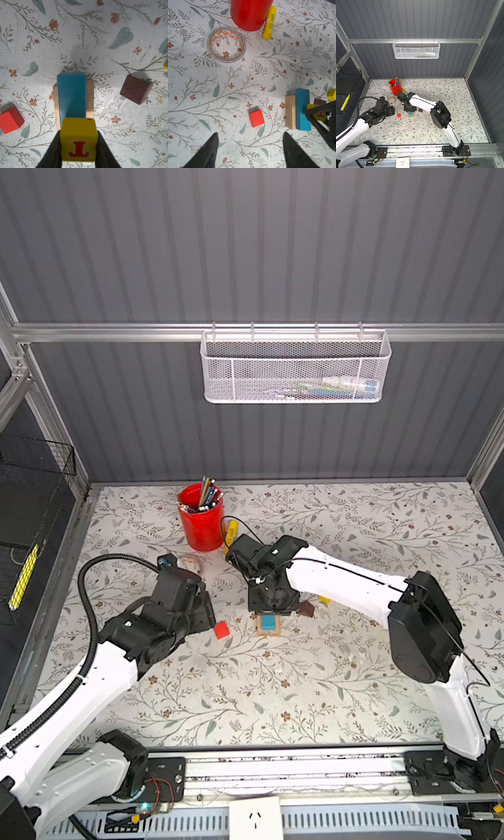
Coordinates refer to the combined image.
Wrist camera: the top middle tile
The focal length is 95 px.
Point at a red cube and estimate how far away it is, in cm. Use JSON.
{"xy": [256, 118], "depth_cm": 22.0}
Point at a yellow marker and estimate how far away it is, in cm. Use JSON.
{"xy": [269, 23], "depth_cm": 27.2}
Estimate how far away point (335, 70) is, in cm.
33.2
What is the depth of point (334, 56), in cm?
34.4
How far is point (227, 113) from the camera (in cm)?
22.1
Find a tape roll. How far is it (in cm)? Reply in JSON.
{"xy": [226, 46], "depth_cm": 25.3}
